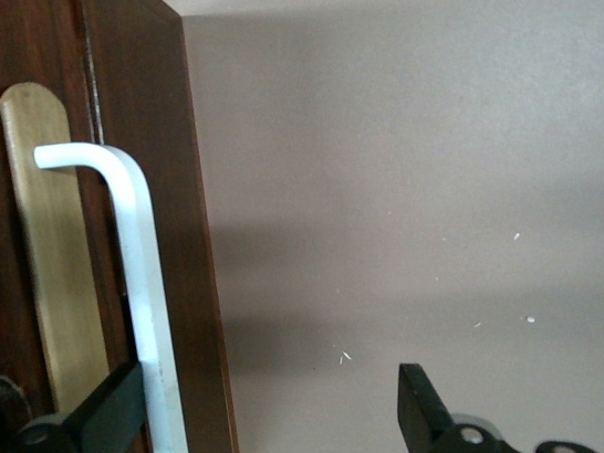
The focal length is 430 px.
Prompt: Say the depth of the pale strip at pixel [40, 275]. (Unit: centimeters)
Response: about 13.3 centimeters

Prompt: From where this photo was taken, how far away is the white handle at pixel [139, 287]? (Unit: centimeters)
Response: about 13.6 centimeters

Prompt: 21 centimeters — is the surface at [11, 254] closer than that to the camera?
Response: yes

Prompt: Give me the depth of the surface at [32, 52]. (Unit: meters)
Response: about 0.141 meters

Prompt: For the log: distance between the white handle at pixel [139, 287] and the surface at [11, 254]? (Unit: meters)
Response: about 0.038 meters

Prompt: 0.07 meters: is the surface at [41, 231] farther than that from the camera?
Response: yes

